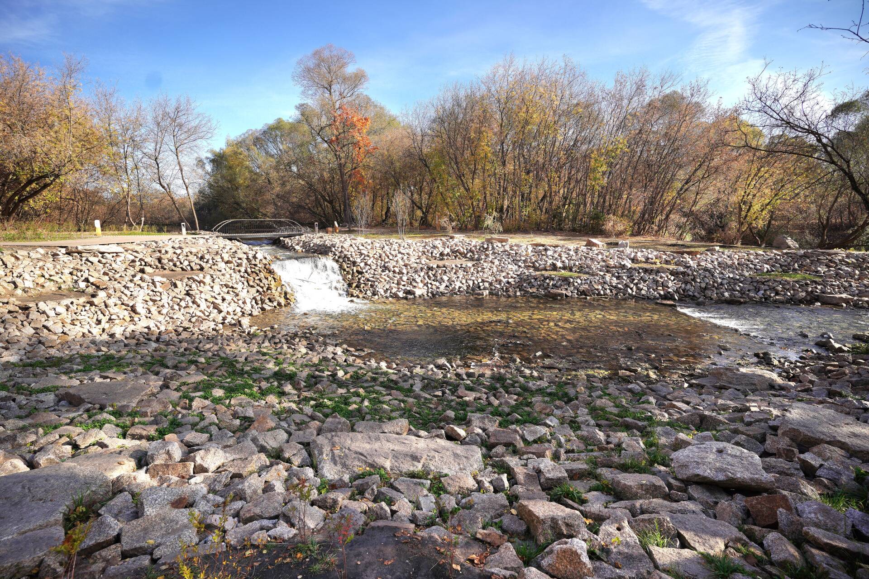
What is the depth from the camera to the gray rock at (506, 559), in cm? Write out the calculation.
Opposite edges: (484, 565), (523, 565)
True span across the line of sight ≈ 17.4 cm
Apparent span = 523 − 484 = 39 px
Focal length ≈ 410 px
Distance = focal length × true span ÷ apparent span = 410 × 17.4 ÷ 39 = 182.9 cm
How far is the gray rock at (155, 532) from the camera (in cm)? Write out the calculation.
Opposite edges: (120, 540), (193, 525)
True span across the line of sight ≈ 33.8 cm
Apparent span = √((193 − 120)² + (540 − 525)²) = 75 px
Distance = focal length × true span ÷ apparent span = 410 × 33.8 ÷ 75 = 184.8 cm
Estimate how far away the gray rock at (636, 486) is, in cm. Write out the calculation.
Opposite edges: (612, 486), (667, 486)
True span across the line of sight ≈ 30.9 cm
Apparent span = 667 − 612 = 55 px
Distance = focal length × true span ÷ apparent span = 410 × 30.9 ÷ 55 = 230.3 cm
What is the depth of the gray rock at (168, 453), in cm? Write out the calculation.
Opposite edges: (146, 453), (186, 451)
True span across the line of sight ≈ 25.0 cm
Apparent span = √((186 − 146)² + (453 − 451)²) = 40 px
Distance = focal length × true span ÷ apparent span = 410 × 25.0 ÷ 40 = 256.2 cm
